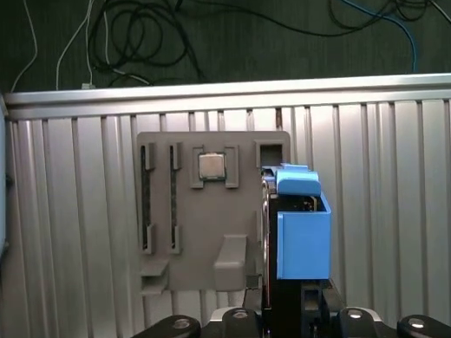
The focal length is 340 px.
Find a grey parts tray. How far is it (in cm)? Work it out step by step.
Pixel: (198, 183)
Edge pixels: (212, 132), (214, 288)
Size in pixels = √((214 − 212)² + (288 − 132)²) = 156 px
Real size ≈ 21.8 cm
Depth = focal length × real size / size in pixels = 340 × 21.8 / 156 = 47.5 cm
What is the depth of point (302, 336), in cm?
13.1
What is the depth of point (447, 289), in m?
0.496
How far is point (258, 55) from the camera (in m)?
1.299
